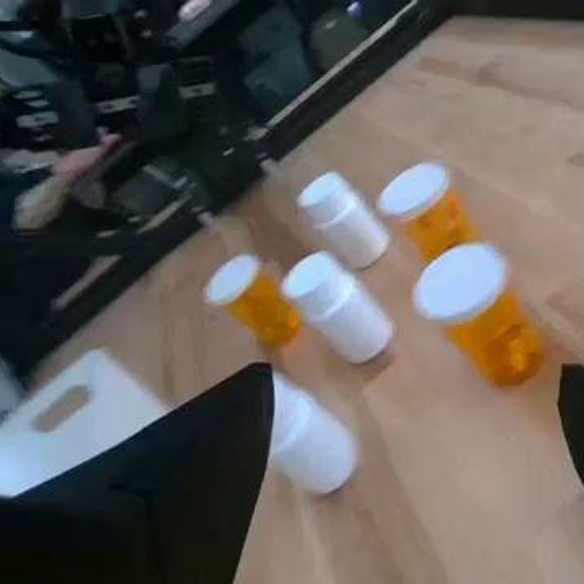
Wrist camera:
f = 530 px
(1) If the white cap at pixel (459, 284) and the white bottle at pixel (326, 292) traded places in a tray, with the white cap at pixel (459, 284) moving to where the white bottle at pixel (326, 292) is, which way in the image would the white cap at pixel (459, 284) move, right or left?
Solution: left
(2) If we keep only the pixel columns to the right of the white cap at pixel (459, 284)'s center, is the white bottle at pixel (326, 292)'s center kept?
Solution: no
